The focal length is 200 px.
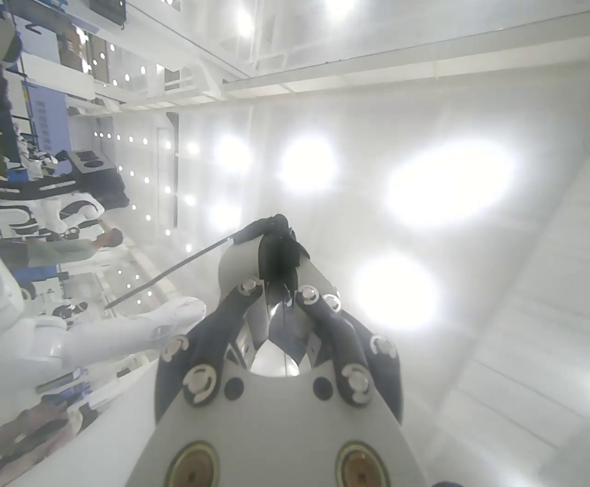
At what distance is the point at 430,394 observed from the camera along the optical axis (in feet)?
6.911

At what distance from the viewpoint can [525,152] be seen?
1.474 meters

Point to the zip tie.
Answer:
(170,271)

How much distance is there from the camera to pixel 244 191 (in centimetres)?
349.4

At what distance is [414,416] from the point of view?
2220 mm

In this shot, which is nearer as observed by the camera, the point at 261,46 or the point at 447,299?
the point at 447,299

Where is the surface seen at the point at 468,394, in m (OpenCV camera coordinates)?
(1.664, 1.369, 1.852)

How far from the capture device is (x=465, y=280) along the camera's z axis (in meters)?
1.844

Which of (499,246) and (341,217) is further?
(341,217)

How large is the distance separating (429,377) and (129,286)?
6175mm

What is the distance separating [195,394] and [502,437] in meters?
2.926

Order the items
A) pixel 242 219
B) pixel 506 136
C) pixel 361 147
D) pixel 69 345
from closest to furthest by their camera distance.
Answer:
pixel 69 345
pixel 506 136
pixel 361 147
pixel 242 219

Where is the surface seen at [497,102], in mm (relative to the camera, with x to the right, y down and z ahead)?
(1667, -1087, 1606)

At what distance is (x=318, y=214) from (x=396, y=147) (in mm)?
1105

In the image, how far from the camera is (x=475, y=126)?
1684mm

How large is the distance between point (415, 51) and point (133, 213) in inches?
294.01

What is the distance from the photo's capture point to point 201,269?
4423 mm

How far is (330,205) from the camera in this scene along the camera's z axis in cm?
259.5
